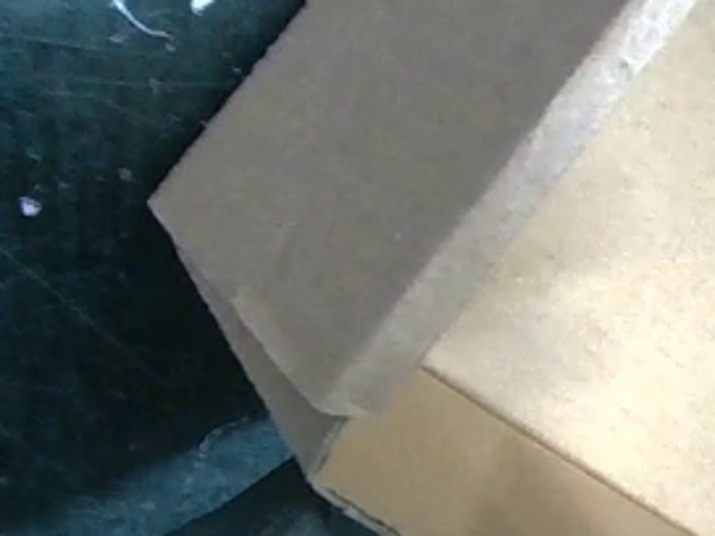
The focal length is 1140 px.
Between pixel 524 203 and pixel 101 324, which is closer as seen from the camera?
pixel 524 203

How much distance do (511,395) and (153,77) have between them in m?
0.07

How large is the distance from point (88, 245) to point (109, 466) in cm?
3.1

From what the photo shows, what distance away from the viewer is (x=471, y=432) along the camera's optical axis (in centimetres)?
16.4

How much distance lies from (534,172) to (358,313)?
1.9 cm

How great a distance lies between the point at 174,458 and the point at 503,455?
0.04 meters

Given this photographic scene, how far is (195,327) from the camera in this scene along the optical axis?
15.2 centimetres

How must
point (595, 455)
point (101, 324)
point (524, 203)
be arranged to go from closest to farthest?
point (524, 203)
point (101, 324)
point (595, 455)

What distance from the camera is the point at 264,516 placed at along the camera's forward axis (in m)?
0.11

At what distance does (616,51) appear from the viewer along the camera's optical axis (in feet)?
0.31

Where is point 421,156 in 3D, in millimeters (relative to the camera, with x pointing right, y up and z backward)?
(6, 10, -104)

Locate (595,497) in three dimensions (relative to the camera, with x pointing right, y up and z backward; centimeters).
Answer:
(3.9, -3.8, -18.3)

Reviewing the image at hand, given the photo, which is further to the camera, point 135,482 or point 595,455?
point 595,455

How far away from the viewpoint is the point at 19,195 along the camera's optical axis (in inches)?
5.34

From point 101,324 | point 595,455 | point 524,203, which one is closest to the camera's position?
point 524,203

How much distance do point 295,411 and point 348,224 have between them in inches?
0.70

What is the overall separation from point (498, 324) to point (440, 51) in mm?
68

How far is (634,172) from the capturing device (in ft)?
0.56

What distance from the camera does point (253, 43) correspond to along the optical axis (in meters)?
0.14

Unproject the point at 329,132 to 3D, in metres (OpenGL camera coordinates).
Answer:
(-0.002, 0.013, -0.117)

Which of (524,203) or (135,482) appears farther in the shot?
(135,482)

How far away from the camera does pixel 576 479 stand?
183 mm

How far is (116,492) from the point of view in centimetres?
15.7
